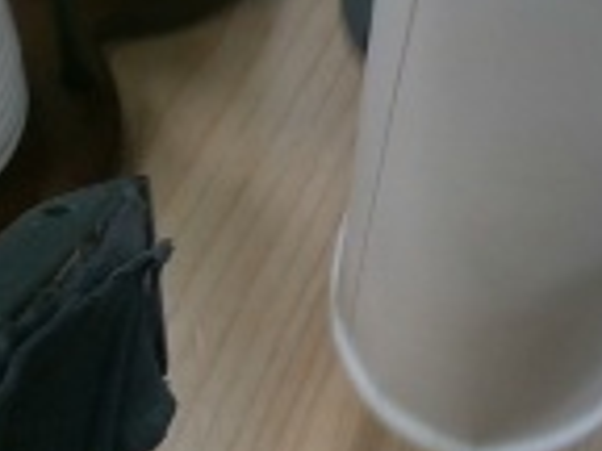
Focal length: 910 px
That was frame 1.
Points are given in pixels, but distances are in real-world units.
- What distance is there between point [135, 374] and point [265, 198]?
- 0.149 m
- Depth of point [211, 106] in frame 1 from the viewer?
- 0.254 m
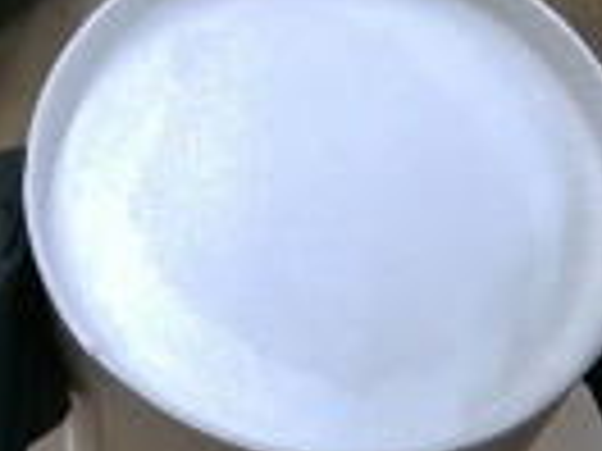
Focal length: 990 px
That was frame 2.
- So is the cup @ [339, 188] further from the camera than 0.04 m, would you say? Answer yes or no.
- yes
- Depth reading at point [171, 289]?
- 0.075 m
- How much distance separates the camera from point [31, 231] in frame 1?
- 0.088 m
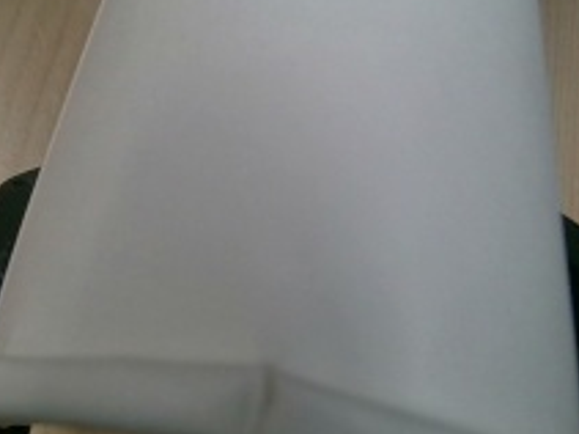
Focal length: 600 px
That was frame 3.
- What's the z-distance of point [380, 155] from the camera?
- 0.071 m
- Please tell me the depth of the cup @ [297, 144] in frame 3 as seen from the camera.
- 0.071 m
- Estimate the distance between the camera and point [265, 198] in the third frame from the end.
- 0.241 m
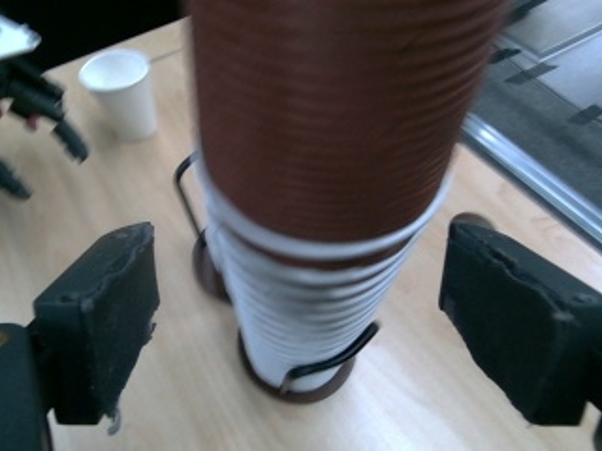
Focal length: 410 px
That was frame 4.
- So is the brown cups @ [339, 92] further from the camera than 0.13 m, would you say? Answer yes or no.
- no
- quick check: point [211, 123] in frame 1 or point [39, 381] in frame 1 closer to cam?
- point [39, 381] in frame 1
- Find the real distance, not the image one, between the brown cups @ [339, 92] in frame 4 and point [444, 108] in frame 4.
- 0.027 m
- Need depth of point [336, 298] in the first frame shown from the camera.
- 0.228 m
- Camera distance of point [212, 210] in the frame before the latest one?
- 0.069 m
